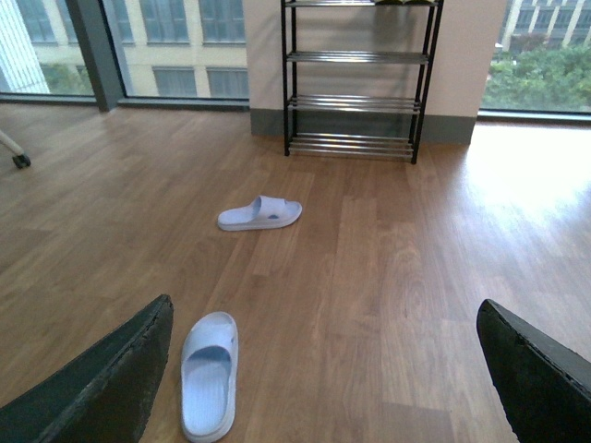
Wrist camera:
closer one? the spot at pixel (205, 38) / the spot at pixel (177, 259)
the spot at pixel (177, 259)
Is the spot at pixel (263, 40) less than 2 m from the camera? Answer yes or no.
yes
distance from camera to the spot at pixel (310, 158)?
1.48 m
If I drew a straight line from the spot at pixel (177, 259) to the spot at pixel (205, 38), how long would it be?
1.54 m
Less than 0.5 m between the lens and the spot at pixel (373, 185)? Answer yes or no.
no
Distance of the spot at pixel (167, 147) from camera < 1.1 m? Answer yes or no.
no
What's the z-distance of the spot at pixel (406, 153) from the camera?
1.51 m
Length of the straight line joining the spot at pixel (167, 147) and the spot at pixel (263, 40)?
0.60 m
